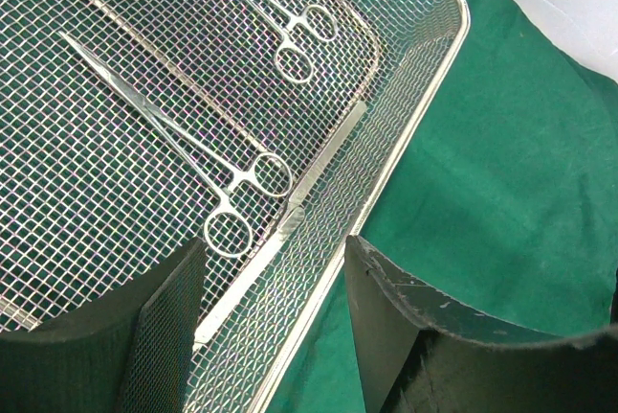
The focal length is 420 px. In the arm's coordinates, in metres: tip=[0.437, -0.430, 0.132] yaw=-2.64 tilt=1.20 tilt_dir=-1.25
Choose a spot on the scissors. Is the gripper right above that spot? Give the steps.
Scissors: at (230, 245)
Going straight down, the gripper lands at: (201, 272)
Error right in the picture ≈ 0.016 m
Error up in the picture ≈ 0.016 m
Picture right, in the arm's axes = (cos(yaw), sin(yaw)) = (cos(-2.64), sin(-2.64)) = (-0.877, -0.481)
Picture up, in the arm's axes = (-sin(yaw), cos(yaw)) = (0.481, -0.877)
Move = error right × picture right + error up × picture up = 0.016 × (-0.877, -0.481) + 0.016 × (0.481, -0.877) = (-0.006, -0.022) m
Goal = tip + move = (0.437, -0.430) + (-0.006, -0.022) = (0.431, -0.452) m
Distance to move = √((-0.006)² + (-0.022)²) = 0.023 m
Lined up (within 0.02 m)? 0.023 ≥ 0.02, so no
